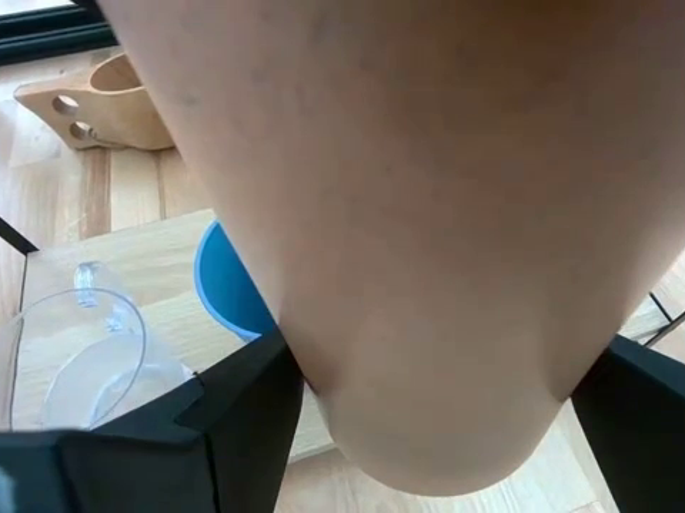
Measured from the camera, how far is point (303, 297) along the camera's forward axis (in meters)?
0.063

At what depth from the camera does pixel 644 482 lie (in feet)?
0.232

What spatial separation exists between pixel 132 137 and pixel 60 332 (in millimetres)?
208

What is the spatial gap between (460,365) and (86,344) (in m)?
0.303

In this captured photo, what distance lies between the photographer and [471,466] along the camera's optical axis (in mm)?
94

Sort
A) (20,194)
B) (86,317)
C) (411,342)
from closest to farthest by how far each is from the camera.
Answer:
(411,342)
(86,317)
(20,194)

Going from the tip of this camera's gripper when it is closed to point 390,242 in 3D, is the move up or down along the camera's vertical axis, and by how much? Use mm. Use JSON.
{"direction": "up", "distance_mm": 20}

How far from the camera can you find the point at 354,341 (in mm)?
66

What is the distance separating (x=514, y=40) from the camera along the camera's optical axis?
0.032m

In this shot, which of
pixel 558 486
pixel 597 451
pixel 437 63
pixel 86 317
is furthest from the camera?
pixel 86 317

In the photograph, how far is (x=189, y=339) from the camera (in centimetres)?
30.4

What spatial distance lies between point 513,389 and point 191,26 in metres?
0.064

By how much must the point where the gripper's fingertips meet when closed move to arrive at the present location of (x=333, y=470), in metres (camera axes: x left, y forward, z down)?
(0.027, 0.181, 0.115)

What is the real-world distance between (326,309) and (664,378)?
0.055 m

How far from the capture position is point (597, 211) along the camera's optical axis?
0.043 metres

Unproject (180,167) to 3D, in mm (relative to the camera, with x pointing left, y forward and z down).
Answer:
(152, 454, -84)

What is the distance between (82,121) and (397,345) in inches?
19.88

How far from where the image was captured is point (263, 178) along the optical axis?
0.048 meters

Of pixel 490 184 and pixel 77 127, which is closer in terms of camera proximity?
pixel 490 184

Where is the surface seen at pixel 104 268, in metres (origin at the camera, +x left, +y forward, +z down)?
(0.164, 0.338, 0.008)

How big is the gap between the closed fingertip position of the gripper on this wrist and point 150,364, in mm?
240

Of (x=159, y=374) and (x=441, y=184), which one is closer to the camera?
(x=441, y=184)

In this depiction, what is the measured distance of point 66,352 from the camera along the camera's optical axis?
1.002 ft

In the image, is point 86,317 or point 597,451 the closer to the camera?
point 597,451

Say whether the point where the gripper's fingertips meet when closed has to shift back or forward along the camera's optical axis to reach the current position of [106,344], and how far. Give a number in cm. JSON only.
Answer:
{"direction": "forward", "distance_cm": 19.8}

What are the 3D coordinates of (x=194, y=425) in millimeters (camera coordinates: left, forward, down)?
(19, 62, 22)

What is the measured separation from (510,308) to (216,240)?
0.180 meters
